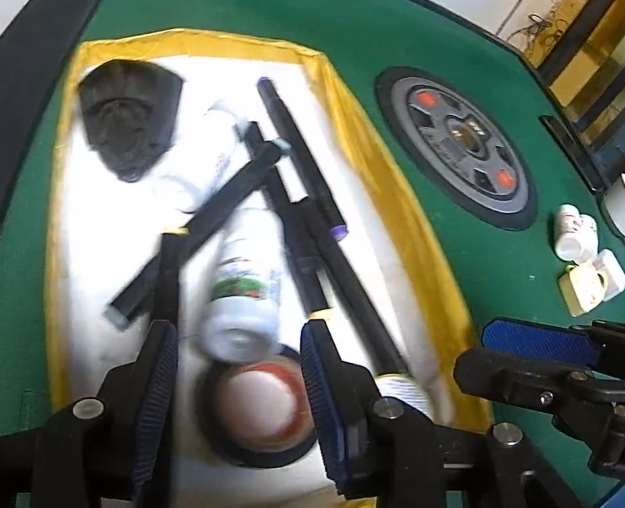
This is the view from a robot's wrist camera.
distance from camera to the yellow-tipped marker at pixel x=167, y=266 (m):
0.177
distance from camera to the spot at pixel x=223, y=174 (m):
0.217
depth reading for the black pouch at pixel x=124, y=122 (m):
0.190
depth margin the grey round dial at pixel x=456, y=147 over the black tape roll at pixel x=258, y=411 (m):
0.229
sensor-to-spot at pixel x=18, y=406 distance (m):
0.133
